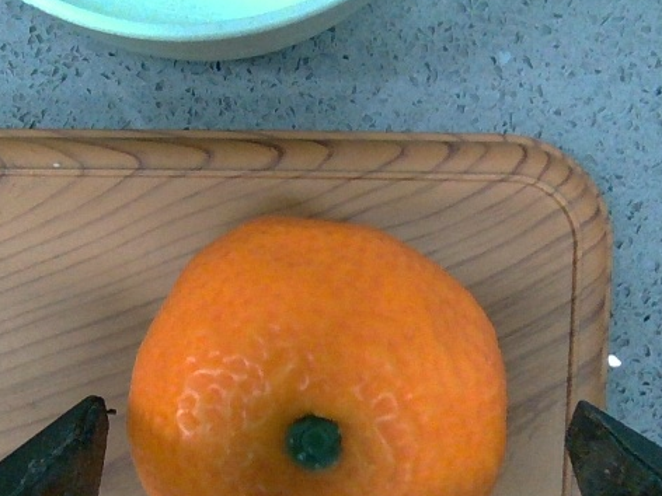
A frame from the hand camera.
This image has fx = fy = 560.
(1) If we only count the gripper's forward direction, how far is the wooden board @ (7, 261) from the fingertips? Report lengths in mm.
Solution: roughly 60 mm
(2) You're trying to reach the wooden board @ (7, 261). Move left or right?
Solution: left
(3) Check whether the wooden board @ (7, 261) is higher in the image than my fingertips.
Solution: yes
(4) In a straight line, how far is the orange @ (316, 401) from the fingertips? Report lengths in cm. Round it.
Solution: roughly 2 cm
